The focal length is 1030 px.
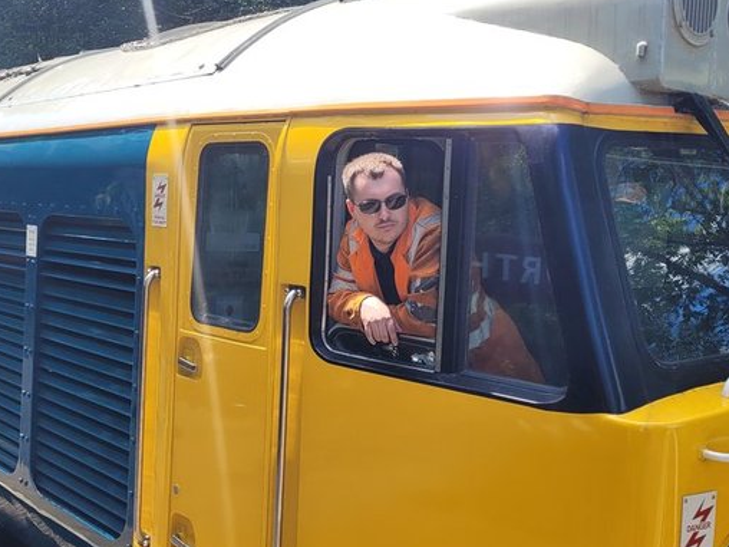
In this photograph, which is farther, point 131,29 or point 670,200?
point 131,29

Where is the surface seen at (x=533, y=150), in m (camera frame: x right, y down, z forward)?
(0.41, -0.30, 2.52)

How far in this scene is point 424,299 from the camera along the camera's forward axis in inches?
109

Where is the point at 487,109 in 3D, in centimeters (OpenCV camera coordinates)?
(31, -41, 259)

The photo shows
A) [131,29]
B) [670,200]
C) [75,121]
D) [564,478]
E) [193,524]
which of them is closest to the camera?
[564,478]

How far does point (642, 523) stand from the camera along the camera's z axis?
88.6 inches

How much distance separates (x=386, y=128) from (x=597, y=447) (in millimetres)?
1037

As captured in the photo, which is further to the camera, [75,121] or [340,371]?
[75,121]

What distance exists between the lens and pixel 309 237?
298 centimetres

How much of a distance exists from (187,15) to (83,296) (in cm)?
1062

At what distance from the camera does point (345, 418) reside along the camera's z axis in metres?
2.86

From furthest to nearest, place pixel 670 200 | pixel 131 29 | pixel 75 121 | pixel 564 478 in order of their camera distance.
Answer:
pixel 131 29 > pixel 75 121 > pixel 670 200 > pixel 564 478

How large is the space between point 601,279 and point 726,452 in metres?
0.50

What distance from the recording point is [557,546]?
2.37 metres

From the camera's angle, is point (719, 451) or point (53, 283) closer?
point (719, 451)

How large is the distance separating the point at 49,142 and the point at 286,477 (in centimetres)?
215

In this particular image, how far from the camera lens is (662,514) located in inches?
88.8

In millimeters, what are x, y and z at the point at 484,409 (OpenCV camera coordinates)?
(294, 335, 2534)

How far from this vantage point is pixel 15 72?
20.9 ft

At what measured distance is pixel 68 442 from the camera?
423 centimetres

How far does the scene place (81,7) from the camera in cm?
1419

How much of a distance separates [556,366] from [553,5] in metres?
1.01

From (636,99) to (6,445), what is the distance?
3403 millimetres
